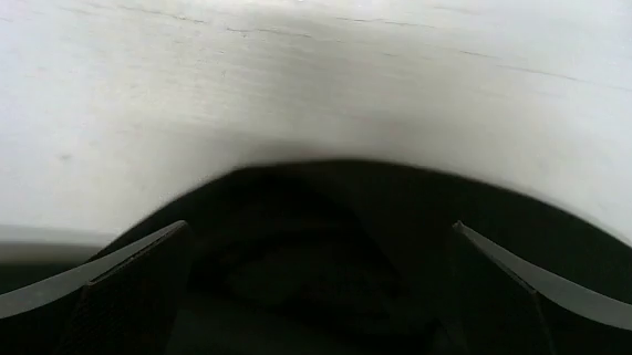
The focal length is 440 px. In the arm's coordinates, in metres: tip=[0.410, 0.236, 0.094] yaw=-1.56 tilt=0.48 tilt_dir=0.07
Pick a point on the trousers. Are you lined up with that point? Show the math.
Trousers: at (313, 307)
Spot straight below the gripper: (329, 150)
Error right in the picture ≈ -0.008 m
Error up in the picture ≈ -0.088 m
Picture right, in the arm's axes = (cos(yaw), sin(yaw)) = (cos(-1.56), sin(-1.56)) = (0.011, -1.000)
Picture up, in the arm's axes = (-sin(yaw), cos(yaw)) = (1.000, 0.011)
Move = error right · picture right + error up · picture up = -0.008 · (0.011, -1.000) + (-0.088) · (1.000, 0.011) = (-0.088, 0.007) m
Target = tip + move = (0.410, 0.236) + (-0.088, 0.007) = (0.322, 0.243) m
Distance to move = √((-0.088)² + 0.007²) = 0.088 m
Lined up (within 0.02 m)? 0.088 ≥ 0.02, so no
